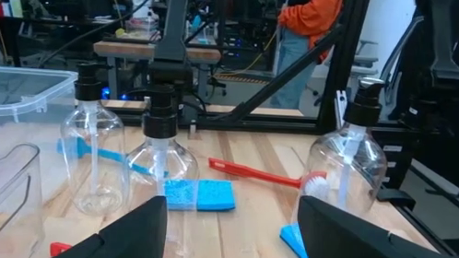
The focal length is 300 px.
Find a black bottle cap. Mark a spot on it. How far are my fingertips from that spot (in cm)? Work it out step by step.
Where the fingertips would meet: pixel (235, 211), depth ~ 11.0 cm
Black bottle cap: pixel (362, 111), depth ~ 26.3 cm
Forward = object depth - fingertip depth = 26.3 - 11.0 = 15.3 cm
Right of the fingertips ~ 12.7 cm
Down from the fingertips ~ -6.1 cm
Total distance = sqrt(forward**2 + right**2 + down**2) = sqrt(15.3**2 + 12.7**2 + (-6.1)**2) = 20.8 cm
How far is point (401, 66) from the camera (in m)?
1.858
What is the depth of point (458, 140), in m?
2.359
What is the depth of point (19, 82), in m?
0.432
